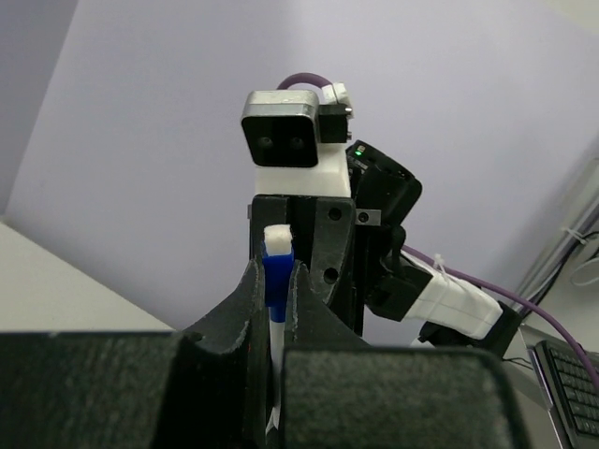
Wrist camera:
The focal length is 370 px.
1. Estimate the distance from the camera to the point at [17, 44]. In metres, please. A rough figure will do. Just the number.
0.65
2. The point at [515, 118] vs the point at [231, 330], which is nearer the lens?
point at [231, 330]
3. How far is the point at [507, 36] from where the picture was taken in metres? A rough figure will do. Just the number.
0.61
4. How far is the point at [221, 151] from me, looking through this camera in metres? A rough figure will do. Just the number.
0.72
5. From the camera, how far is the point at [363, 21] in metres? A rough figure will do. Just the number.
0.64
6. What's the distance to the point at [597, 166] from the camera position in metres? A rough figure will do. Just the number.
0.63
